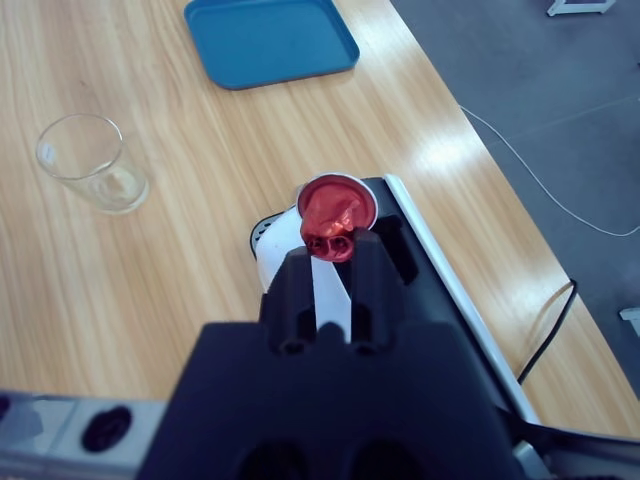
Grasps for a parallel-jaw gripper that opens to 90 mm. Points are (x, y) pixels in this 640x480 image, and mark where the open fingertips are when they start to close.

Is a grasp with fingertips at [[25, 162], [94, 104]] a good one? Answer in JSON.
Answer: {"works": false, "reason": "slips"}

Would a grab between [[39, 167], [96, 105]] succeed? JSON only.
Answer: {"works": false, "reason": "slips"}

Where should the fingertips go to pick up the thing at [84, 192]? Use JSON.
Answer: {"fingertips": [[50, 188], [133, 137]]}

